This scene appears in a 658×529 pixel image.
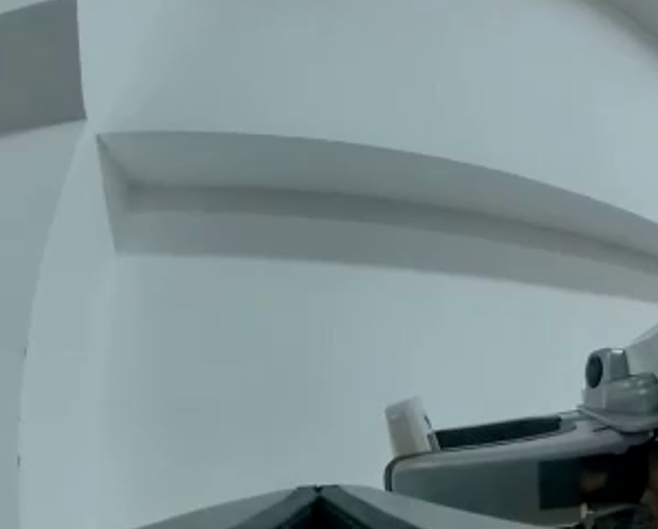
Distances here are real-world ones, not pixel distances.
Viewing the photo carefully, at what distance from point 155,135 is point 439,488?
0.597 meters

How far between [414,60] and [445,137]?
0.222 meters

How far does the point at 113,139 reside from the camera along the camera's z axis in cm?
50.1

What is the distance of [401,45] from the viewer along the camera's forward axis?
2.262 feet

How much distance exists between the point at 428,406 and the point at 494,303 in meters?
0.269

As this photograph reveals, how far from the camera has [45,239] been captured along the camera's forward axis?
37.3 centimetres

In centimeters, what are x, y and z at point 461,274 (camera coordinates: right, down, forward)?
(27.7, 1.6, 68.0)

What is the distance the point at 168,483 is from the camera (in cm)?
44.2

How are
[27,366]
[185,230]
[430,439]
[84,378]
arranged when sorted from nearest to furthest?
[430,439], [27,366], [84,378], [185,230]

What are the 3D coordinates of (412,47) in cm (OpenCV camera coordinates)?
(18.6, -48.8, 69.3)

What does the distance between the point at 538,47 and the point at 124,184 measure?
1.158 m

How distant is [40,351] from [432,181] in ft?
2.311

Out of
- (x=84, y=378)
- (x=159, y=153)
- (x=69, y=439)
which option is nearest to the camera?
(x=69, y=439)

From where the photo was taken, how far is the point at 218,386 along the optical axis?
1.704ft

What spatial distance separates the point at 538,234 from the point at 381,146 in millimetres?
486

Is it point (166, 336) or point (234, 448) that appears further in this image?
point (166, 336)

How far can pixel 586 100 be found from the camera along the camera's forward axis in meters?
0.794

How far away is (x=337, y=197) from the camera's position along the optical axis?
2.271 feet

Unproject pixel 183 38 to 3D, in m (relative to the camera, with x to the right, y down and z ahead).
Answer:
(-0.284, -0.471, 0.599)

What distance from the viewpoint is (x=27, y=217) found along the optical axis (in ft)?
1.250

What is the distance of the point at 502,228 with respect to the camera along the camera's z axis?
745mm

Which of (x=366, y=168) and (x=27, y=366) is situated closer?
(x=27, y=366)

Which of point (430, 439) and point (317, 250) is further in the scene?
point (317, 250)
